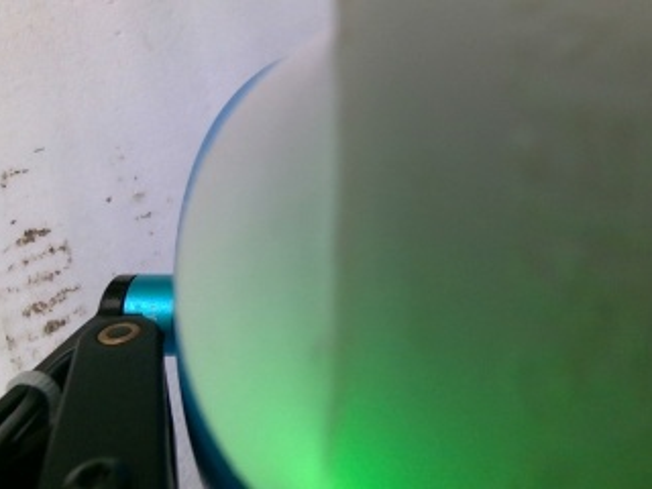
* **distance the spot at x=21, y=361 to the spot at x=206, y=111 (centimetres):** 14.9
* **the spot at x=7, y=333 distance from viewpoint (centimetres):** 20.6
* **lens-to-spot at x=39, y=21 distance (centimetres):** 23.1
* **distance between the spot at x=33, y=109 and the spot at x=39, y=21 (centimetres):** 4.9
* **camera range to the spot at x=51, y=251 (centimetres):** 21.3
* **the spot at x=194, y=151 depth value (centimetres):** 22.2
* **the spot at x=33, y=109 range from camera (centimetres):** 22.4
* **the spot at x=21, y=361 depth value (centimetres):** 20.4
